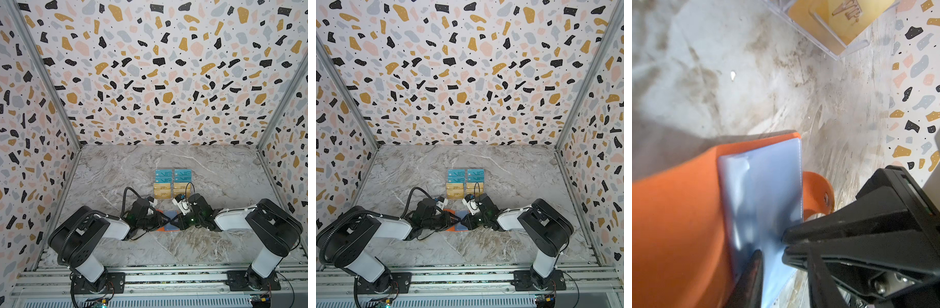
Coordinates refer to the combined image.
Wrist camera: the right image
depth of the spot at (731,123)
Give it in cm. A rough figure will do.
about 9 cm
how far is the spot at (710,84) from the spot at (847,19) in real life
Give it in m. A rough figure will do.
about 0.12 m
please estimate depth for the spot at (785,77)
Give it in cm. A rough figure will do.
about 12 cm
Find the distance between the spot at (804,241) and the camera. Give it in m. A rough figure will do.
about 0.11 m
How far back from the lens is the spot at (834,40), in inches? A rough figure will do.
about 6 in
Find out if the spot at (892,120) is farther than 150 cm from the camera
nope
